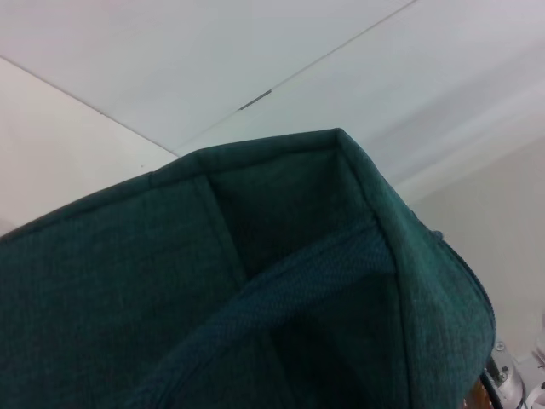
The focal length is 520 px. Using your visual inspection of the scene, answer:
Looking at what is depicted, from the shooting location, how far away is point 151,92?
0.472 meters

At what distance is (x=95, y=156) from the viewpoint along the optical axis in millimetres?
414

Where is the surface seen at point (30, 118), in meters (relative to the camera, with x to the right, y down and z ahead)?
(-0.159, -0.060, 0.353)

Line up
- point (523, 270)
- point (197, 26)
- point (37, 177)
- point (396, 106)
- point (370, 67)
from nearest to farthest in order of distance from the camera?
point (37, 177), point (197, 26), point (370, 67), point (396, 106), point (523, 270)

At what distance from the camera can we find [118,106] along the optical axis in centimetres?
47.4

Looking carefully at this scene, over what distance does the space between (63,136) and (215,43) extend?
150 millimetres

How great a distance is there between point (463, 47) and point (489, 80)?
0.524 feet

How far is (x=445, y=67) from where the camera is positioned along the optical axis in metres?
0.669

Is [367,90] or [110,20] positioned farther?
[367,90]

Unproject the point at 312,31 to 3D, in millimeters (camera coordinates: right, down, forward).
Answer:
(43, -161, 482)

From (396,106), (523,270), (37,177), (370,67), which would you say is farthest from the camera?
(523,270)

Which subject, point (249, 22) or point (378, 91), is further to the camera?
point (378, 91)

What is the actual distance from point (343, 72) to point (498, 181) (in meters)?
0.915

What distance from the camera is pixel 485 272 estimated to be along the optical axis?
133.9 cm

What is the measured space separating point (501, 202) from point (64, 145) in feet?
3.970

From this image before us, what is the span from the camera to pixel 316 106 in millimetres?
619

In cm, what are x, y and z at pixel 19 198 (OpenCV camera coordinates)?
(-14.0, -0.4, 29.6)

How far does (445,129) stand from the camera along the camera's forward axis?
89.5 centimetres

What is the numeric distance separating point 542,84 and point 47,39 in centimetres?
82.4

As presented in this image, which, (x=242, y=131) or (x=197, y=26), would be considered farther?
(x=242, y=131)

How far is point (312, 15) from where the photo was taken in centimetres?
45.9

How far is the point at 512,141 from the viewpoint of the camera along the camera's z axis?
1.177 m

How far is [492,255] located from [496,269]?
0.125 ft
